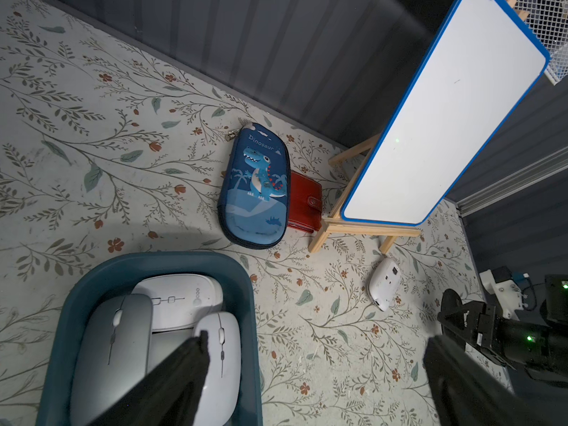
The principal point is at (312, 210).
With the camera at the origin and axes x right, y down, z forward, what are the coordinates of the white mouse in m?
0.135, 0.125, 0.450

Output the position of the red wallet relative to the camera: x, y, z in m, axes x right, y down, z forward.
-0.015, -0.018, 0.444

